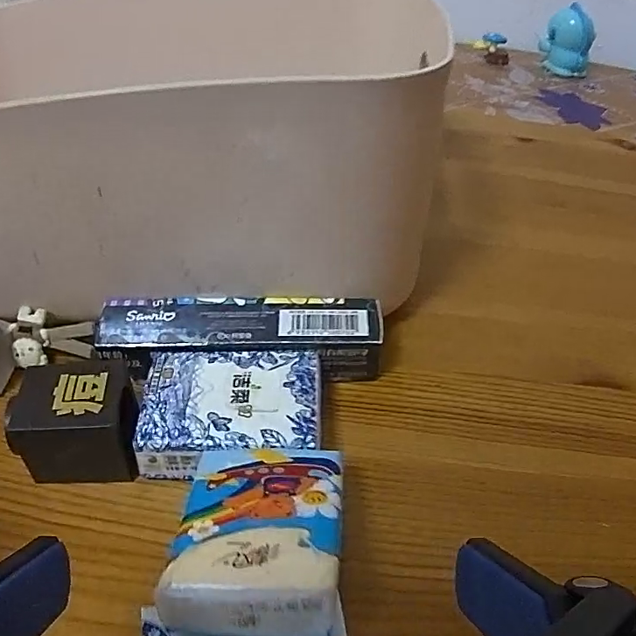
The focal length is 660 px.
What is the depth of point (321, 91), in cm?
18.9
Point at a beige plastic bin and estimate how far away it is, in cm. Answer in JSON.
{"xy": [224, 133], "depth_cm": 20.3}
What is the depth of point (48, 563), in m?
0.118
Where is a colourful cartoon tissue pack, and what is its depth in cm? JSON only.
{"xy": [254, 568], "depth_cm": 16.7}
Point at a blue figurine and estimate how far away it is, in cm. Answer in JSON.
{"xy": [564, 46], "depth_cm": 49.1}
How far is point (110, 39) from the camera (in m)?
0.361
